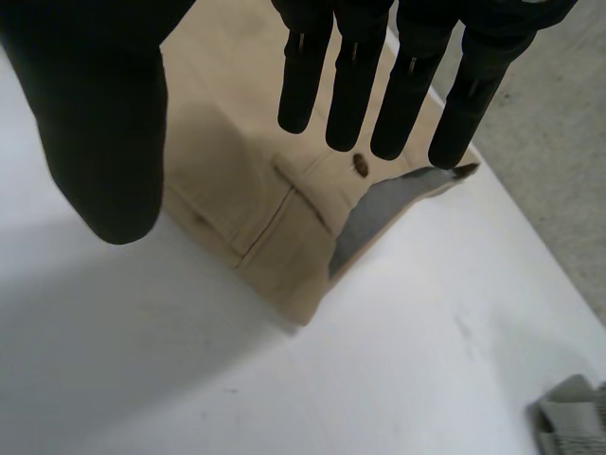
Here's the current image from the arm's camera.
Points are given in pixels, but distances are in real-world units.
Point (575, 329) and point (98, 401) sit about 20.2 inches from each other.
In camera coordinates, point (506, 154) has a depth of 22.8 inches.
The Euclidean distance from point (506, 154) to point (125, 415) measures 24.4 inches.
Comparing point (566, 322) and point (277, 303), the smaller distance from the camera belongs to point (277, 303).
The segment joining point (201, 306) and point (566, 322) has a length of 18.0 inches.
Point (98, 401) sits 4.5 inches from the camera.
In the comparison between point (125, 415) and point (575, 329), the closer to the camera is point (125, 415).
